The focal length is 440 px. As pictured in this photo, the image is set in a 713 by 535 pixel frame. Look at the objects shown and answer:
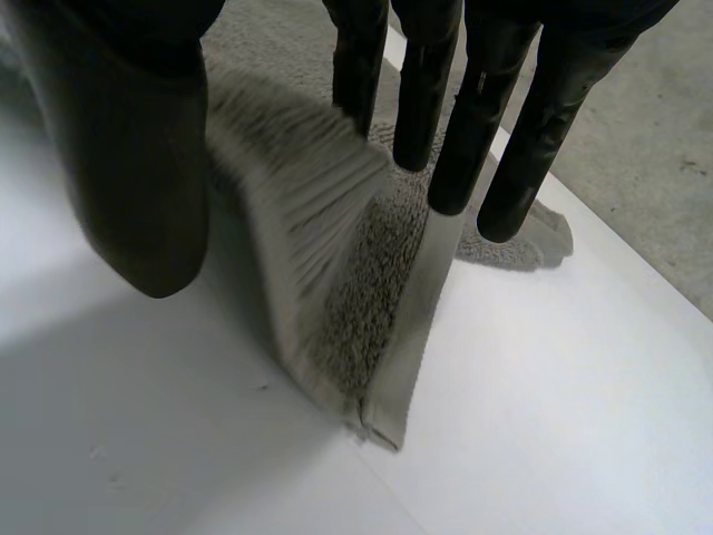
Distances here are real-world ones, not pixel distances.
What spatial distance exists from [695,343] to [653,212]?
0.629 ft

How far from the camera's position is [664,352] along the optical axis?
13.56 inches

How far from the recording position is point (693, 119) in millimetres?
488

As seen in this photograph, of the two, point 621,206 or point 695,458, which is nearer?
point 695,458

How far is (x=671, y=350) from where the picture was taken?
1.171 feet

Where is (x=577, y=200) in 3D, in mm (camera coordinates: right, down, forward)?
(288, -81, 558)

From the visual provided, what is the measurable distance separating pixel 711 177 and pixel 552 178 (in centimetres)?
16.7

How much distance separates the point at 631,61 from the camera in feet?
1.642

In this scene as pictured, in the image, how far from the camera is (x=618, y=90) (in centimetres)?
51.5

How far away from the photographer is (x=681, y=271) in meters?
0.539

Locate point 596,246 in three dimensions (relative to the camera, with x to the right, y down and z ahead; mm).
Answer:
(257, -18, 459)

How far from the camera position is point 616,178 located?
1.786 ft

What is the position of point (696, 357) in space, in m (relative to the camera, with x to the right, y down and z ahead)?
(0.304, 0.083, 0.384)

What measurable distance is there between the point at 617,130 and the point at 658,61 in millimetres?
80

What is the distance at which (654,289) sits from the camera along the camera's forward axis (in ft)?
1.531

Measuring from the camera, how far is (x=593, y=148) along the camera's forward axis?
0.547m

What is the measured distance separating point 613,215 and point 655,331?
23.8cm

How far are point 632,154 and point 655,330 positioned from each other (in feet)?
0.854

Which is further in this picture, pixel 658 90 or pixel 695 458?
pixel 658 90

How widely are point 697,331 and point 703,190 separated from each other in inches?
6.78
